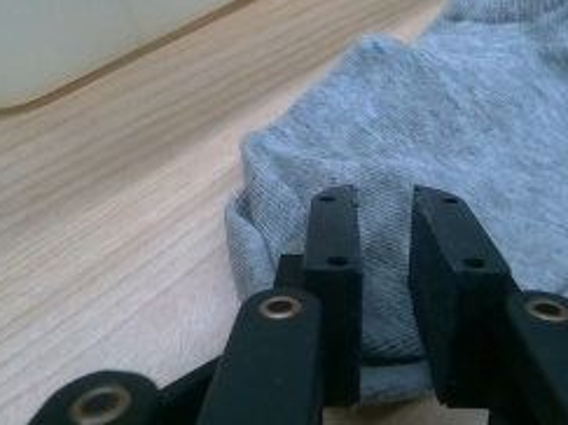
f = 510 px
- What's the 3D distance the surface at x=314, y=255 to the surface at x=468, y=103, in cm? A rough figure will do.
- 7 centimetres
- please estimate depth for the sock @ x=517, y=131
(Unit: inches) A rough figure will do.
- 5 inches
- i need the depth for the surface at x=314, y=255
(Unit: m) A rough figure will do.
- 0.07 metres
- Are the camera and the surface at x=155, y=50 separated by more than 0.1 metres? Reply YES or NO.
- YES
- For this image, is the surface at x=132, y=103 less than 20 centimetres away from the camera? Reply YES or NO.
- YES
